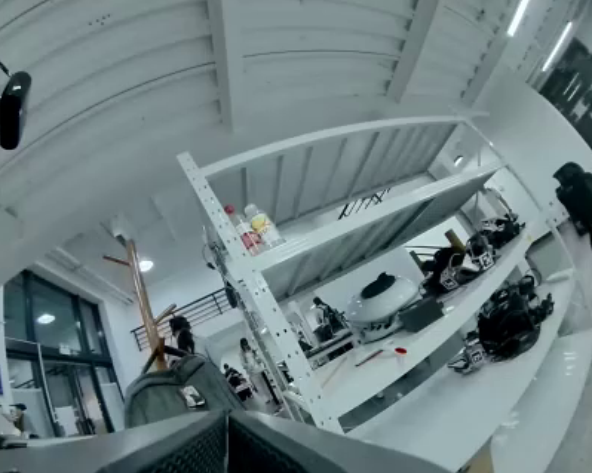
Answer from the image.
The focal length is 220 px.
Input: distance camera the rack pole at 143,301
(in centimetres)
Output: Seen from the camera, the rack pole at 143,301 lies at a depth of 52.3 cm.
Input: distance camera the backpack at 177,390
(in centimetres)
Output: Seen from the camera, the backpack at 177,390 lies at a depth of 36.3 cm.
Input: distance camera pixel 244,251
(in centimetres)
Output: Seen from the camera, pixel 244,251 lies at a depth of 60.0 cm.
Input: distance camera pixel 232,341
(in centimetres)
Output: Seen from the camera, pixel 232,341 lies at a depth of 470.2 cm.
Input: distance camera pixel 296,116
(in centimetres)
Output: Seen from the camera, pixel 296,116 lies at a depth of 206.8 cm.
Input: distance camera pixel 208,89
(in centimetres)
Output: Seen from the camera, pixel 208,89 lies at a depth of 142.6 cm.
